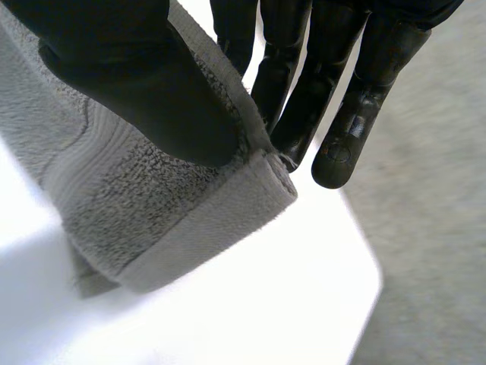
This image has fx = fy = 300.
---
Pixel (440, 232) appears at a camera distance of 60.4 centimetres.
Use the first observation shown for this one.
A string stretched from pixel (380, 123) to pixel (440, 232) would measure 25.3 centimetres.
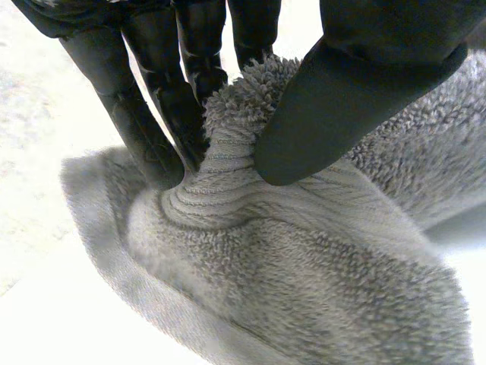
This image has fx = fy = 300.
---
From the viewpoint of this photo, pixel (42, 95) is 55.0 centimetres away.
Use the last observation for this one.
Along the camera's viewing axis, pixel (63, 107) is 57.3 centimetres out.
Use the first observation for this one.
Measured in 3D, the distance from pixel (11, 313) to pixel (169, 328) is 13.8 centimetres.
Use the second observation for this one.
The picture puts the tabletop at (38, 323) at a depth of 45.3 centimetres.
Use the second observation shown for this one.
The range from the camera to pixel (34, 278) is 56.4 centimetres.
